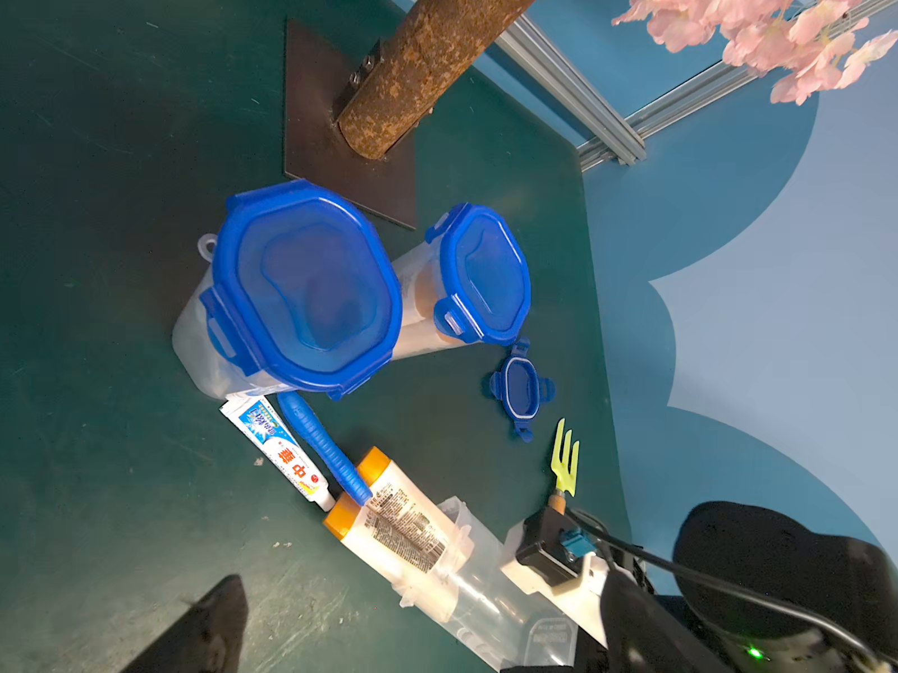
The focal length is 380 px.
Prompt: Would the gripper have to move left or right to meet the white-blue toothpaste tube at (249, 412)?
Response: left

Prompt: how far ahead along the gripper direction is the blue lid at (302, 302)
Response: 9.3 cm

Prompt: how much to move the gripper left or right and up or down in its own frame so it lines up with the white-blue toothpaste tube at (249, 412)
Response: 12.4 cm left, then 6.2 cm down

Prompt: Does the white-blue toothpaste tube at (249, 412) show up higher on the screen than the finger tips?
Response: yes

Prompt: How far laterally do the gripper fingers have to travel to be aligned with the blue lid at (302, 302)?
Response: 5.2 cm left

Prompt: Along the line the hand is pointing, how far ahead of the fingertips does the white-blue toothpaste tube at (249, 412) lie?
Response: 16.6 cm

